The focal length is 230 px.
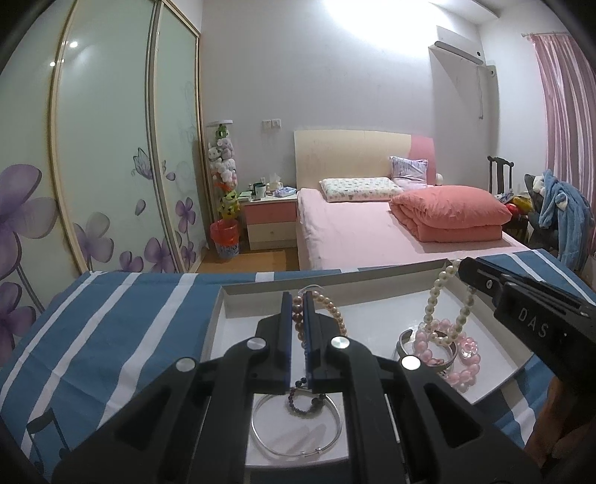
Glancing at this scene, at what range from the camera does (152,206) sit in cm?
120.8

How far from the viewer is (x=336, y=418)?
0.14m

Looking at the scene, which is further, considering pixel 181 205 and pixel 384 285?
pixel 181 205

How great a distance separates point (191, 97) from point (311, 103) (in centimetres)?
111.4

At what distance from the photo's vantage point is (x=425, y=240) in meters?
1.09

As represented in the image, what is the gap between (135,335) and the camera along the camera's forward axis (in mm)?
220

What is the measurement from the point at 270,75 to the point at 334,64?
622mm

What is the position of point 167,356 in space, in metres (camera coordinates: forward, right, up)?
(0.200, -0.143, -0.125)

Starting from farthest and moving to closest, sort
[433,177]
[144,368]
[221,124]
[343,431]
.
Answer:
1. [433,177]
2. [221,124]
3. [144,368]
4. [343,431]

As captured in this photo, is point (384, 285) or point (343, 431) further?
point (384, 285)

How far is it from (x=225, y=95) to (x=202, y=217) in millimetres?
1200

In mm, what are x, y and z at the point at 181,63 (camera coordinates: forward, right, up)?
(1280, -968, 1503)

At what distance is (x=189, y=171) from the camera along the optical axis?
67.51 inches

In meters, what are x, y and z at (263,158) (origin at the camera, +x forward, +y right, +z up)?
(2.037, -0.326, 0.798)

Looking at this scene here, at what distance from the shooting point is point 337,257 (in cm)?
101.3

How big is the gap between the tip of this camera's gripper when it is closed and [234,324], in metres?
0.15

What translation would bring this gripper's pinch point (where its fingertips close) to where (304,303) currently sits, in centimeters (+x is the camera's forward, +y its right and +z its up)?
(-1.5, 0.3, 0.4)

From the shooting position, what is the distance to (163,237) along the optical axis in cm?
133.7

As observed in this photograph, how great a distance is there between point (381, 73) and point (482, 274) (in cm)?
244.2

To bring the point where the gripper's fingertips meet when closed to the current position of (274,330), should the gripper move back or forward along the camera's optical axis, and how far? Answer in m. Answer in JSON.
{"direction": "back", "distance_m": 0.041}

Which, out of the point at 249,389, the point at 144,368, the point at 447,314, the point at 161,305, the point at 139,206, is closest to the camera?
the point at 249,389

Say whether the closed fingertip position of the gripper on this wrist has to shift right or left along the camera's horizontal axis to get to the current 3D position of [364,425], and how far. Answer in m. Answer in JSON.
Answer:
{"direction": "right", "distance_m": 0.017}

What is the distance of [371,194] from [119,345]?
1778 mm

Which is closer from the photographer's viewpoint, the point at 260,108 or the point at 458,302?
the point at 458,302

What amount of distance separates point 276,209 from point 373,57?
1.85 meters

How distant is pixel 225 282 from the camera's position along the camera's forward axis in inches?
13.15

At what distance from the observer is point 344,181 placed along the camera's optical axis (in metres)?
1.92
